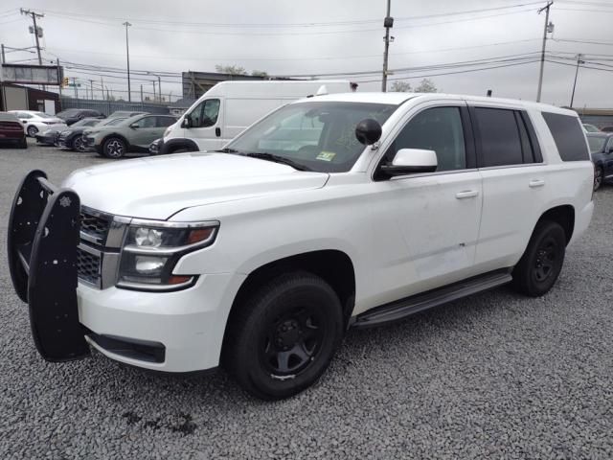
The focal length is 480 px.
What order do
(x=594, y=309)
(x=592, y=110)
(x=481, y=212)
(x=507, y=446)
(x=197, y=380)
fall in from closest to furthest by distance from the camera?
1. (x=507, y=446)
2. (x=197, y=380)
3. (x=481, y=212)
4. (x=594, y=309)
5. (x=592, y=110)

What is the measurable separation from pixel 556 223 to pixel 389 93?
2.20m

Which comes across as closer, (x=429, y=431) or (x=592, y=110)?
(x=429, y=431)

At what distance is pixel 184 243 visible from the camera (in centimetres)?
229

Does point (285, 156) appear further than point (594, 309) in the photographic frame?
No

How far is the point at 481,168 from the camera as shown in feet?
12.4

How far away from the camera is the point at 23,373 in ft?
9.96

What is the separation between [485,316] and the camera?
4.20 meters

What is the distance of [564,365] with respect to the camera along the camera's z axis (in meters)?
3.38

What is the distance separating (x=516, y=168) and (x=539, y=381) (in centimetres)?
180

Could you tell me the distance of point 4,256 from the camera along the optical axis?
17.7 ft

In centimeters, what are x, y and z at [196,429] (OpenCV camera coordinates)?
(-59, 107, 258)

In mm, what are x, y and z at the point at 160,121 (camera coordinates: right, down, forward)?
(-5363, -3991, 17656)

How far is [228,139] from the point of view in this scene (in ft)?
39.8

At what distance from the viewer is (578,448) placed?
2525 mm

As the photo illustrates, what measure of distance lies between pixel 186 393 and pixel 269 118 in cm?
236

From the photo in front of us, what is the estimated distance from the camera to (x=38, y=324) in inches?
91.4

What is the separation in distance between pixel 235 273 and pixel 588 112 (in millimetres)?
82555

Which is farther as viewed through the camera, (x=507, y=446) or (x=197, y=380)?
(x=197, y=380)

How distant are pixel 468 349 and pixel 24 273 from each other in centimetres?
308

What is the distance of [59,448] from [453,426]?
6.73 ft

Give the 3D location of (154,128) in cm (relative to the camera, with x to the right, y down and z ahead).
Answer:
(-550, -366, 1744)

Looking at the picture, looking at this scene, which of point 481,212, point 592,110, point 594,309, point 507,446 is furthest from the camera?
point 592,110
